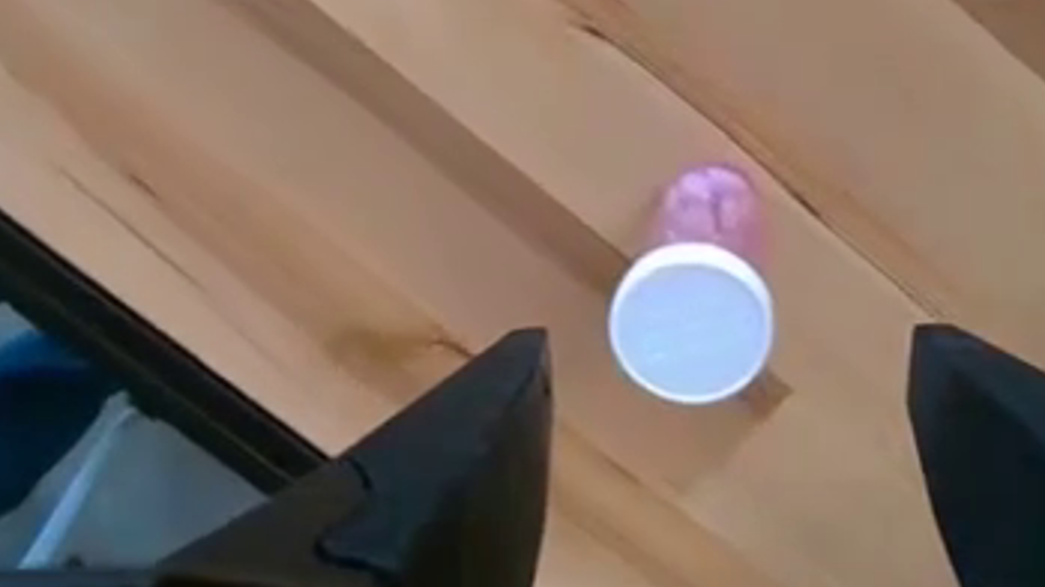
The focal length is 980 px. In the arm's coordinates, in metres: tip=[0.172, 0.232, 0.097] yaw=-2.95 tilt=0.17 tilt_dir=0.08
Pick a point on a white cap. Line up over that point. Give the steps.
White cap: at (690, 312)
Spot straight below the gripper: (787, 118)
Offset right in the image ≈ -0.011 m
Offset up in the image ≈ -0.016 m
Image right, in the arm's axes = (cos(yaw), sin(yaw)) = (cos(-2.95), sin(-2.95)) = (-0.982, -0.190)
Image up, in the arm's axes = (-sin(yaw), cos(yaw)) = (0.190, -0.982)
Move = offset right × image right + offset up × image up = -0.011 × (-0.982, -0.190) + (-0.016) × (0.190, -0.982) = (0.008, 0.018) m
New position = tip + move = (0.172, 0.232) + (0.008, 0.018) = (0.180, 0.250) m
Distance to move = √(0.008² + 0.018²) = 0.01970 m
Already lined up (within 0.02 m)? 0.01970 < 0.02, so yes
